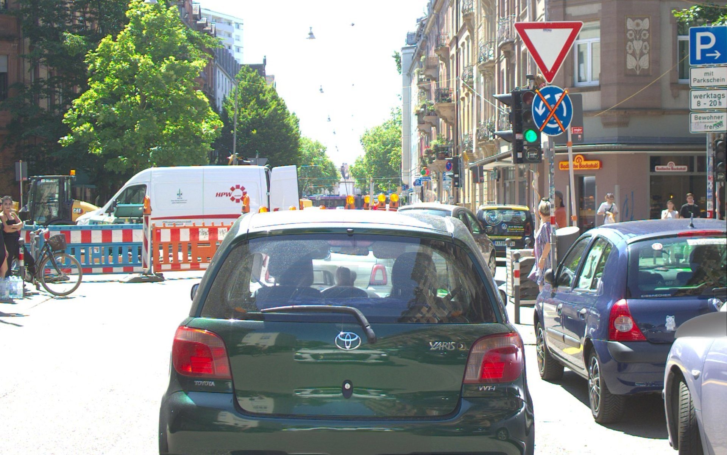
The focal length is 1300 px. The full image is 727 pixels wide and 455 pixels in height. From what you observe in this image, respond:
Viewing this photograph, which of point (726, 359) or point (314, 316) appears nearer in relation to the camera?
point (314, 316)

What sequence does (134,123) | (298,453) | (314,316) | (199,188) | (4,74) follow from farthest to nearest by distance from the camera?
(4,74)
(134,123)
(199,188)
(314,316)
(298,453)

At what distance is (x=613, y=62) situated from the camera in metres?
40.1

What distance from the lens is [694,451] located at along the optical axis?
22.4 ft

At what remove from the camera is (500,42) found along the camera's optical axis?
6211 cm

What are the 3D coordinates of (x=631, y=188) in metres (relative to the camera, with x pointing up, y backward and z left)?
(1.04, -39.86, -8.32)

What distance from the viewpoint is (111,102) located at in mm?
45793

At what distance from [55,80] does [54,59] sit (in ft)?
6.75

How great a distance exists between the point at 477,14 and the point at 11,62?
85.3 feet

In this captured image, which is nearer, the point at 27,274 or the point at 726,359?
the point at 726,359

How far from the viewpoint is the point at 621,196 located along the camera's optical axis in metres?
39.9

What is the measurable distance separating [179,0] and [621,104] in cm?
1704

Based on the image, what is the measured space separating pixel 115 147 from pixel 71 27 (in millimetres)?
15412

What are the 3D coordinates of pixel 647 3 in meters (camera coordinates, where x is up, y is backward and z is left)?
(6.69, -39.83, -8.80)

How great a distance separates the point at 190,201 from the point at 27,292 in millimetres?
16806

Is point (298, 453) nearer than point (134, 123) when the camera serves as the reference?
Yes

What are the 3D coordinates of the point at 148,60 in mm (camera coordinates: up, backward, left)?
(5664, -45508, 7466)

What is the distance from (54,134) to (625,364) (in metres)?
42.3

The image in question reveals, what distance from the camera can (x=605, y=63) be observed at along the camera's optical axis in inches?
1624

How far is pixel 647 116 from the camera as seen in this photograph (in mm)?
39948

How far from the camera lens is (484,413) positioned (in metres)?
5.25

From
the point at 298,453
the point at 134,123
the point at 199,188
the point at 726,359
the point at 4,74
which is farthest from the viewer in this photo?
the point at 4,74

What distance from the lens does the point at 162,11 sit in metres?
46.6
